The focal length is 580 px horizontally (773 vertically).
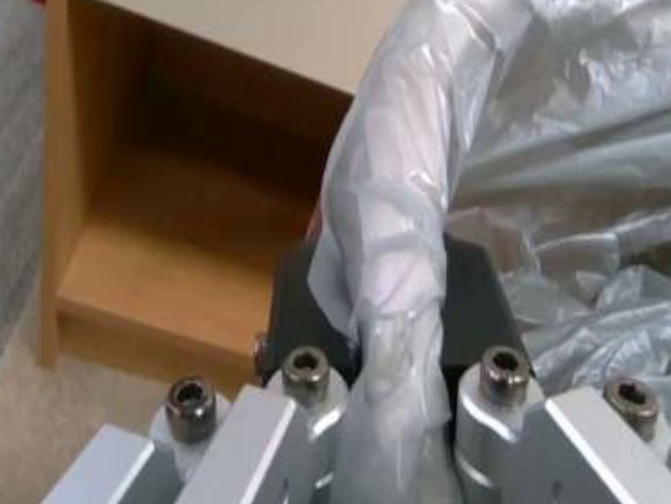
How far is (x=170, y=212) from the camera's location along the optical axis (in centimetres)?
56.3

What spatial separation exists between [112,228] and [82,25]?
0.574 ft

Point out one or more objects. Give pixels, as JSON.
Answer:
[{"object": "garbage bag", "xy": [396, 186]}]

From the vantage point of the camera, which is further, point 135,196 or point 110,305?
point 135,196

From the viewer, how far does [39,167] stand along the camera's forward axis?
63.9cm

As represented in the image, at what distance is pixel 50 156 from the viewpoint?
398 millimetres

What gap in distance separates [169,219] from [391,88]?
0.492m

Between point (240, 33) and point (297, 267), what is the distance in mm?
272

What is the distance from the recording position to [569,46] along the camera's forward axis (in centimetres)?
11.8

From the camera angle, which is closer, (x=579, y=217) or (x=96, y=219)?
(x=579, y=217)

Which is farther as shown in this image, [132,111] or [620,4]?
[132,111]

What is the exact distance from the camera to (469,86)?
10.4 cm

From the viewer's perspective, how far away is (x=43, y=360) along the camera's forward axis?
1.619ft

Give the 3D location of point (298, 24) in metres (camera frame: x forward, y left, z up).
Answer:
(0.353, 0.023, 0.106)

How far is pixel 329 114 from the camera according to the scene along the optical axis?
712 mm

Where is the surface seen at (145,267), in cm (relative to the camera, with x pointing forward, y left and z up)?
(51.3, 17.0, -1.0)

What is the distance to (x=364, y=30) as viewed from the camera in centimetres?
35.6

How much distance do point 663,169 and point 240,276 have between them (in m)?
0.447
